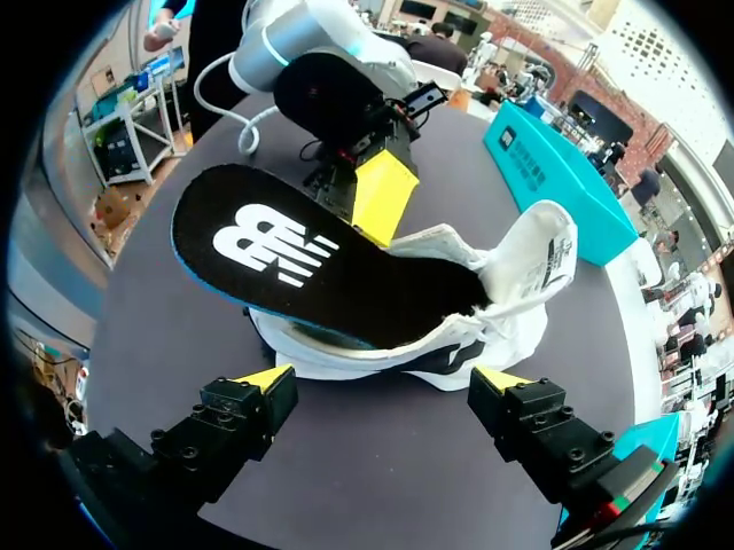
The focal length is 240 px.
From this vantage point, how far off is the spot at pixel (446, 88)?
The camera is separated from the spot at pixel (446, 88) by 117.2 centimeters.
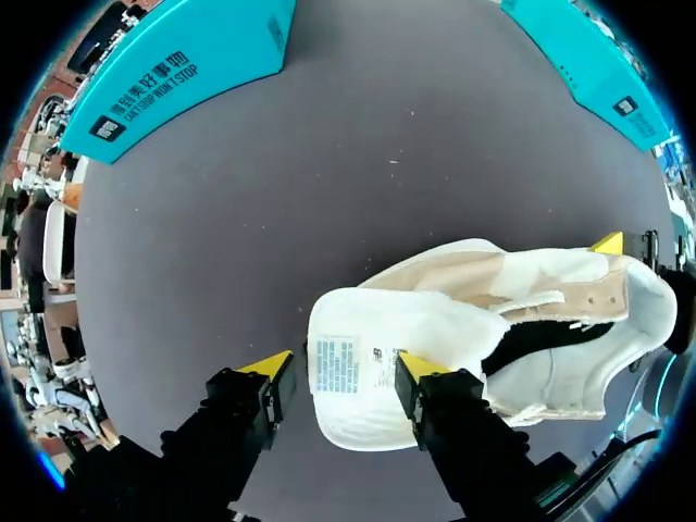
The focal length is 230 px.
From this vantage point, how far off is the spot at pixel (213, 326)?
The camera is separated from the spot at pixel (213, 326) by 18.3 centimeters.
